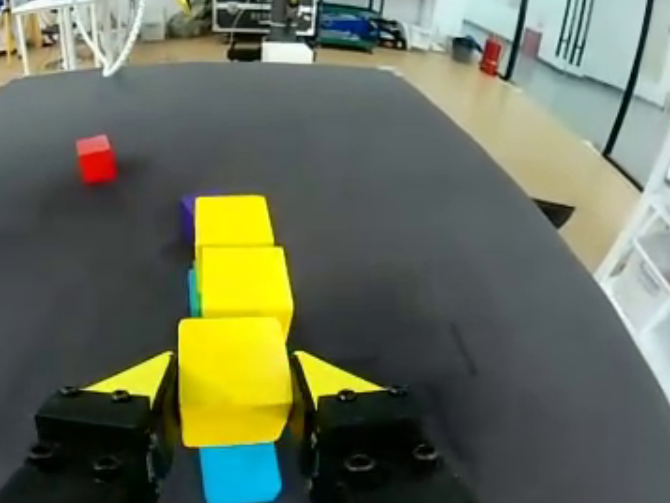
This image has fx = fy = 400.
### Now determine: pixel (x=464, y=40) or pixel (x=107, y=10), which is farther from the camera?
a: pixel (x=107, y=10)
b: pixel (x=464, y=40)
b

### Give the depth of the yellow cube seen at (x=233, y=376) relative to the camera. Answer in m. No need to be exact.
0.1 m

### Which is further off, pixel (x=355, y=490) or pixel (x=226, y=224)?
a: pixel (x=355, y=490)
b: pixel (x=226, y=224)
b

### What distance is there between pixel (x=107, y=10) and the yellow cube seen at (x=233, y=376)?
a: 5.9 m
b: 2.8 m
b

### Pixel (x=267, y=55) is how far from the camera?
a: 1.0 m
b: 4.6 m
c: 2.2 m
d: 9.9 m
c

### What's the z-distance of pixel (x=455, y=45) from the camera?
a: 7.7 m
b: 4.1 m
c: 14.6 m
b

